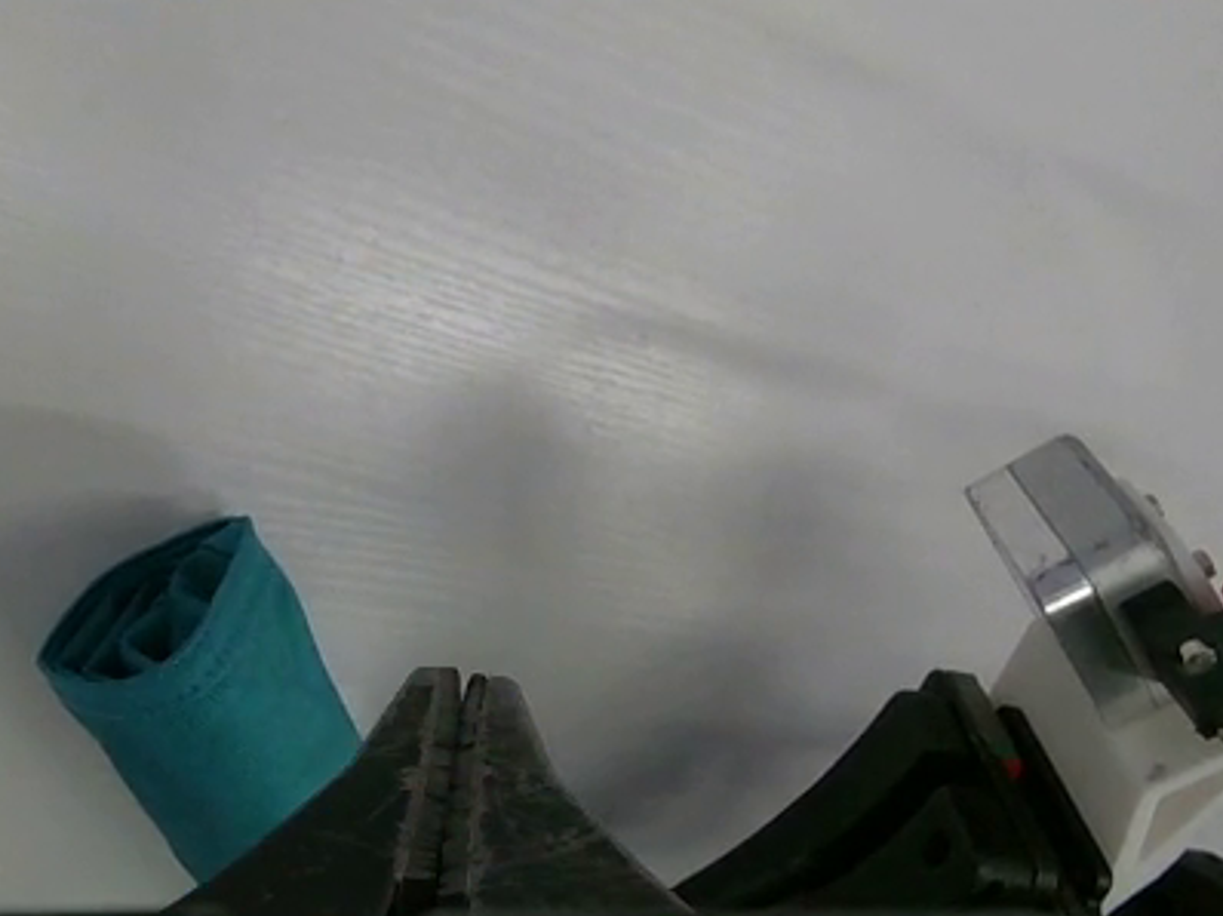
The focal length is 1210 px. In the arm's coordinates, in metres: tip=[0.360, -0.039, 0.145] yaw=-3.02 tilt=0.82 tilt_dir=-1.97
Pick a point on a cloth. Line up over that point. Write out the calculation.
Cloth: at (179, 659)
Where the gripper would land: (221, 543)
Error right in the picture ≈ -0.015 m
Error up in the picture ≈ -0.017 m
Picture right, in the arm's axes = (cos(yaw), sin(yaw)) = (cos(-3.02), sin(-3.02)) = (-0.993, -0.121)
Picture up, in the arm's axes = (-sin(yaw), cos(yaw)) = (0.121, -0.993)
Move = error right · picture right + error up · picture up = -0.015 · (-0.993, -0.121) + (-0.017) · (0.121, -0.993) = (0.013, 0.019) m
Target = tip + move = (0.360, -0.039) + (0.013, 0.019) = (0.373, -0.020) m
Length of the move = √(0.013² + 0.019²) = 0.023 m
Lined up to begin with (within 0.02 m)? 0.023 ≥ 0.02, so no
